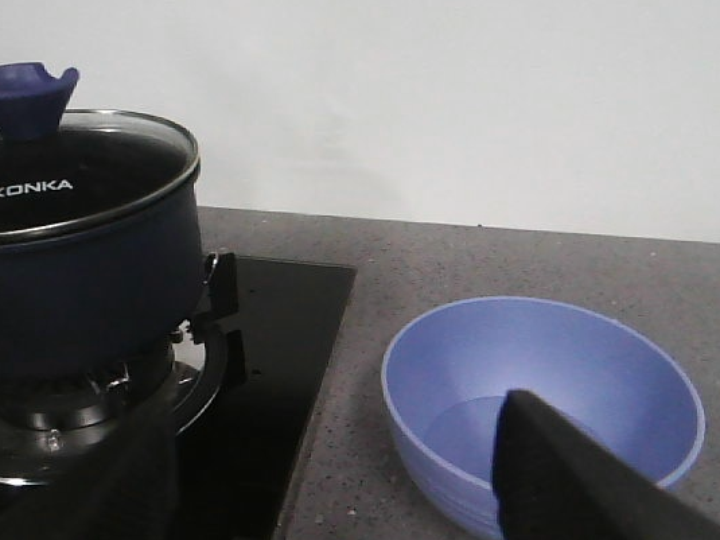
<question>What's the distance from my viewpoint to pixel column 47, row 418? Use a full sentence.</question>
<answer>Pixel column 47, row 418 lies at roughly 365 millimeters from the camera.</answer>
<question>distance from camera to pixel column 11, row 395? Use a full sentence.</question>
<answer>The distance from the camera to pixel column 11, row 395 is 359 millimeters.</answer>
<question>Pixel column 434, row 500 further away than pixel column 294, row 435?</question>
<answer>No.</answer>
<question>What is the distance between pixel column 10, row 492 and pixel column 294, row 435, measured point to point? Use a full sentence.</question>
<answer>Pixel column 10, row 492 and pixel column 294, row 435 sit about 152 millimeters from each other.</answer>
<question>Say whether pixel column 576, row 414 is located less than 200 millimeters from the camera that shot this.</question>
<answer>No.</answer>
<question>Could you check if pixel column 10, row 492 is closer to the camera than 100 millimeters?</question>
<answer>No.</answer>
<question>please estimate depth for pixel column 181, row 261
Use a full sentence.</question>
<answer>The camera sees pixel column 181, row 261 at a depth of 350 millimeters.</answer>
<question>Estimate the distance that separates pixel column 181, row 261 and pixel column 434, row 500. Use a full sentence.</question>
<answer>Taking depth into account, pixel column 181, row 261 and pixel column 434, row 500 are 176 millimeters apart.</answer>
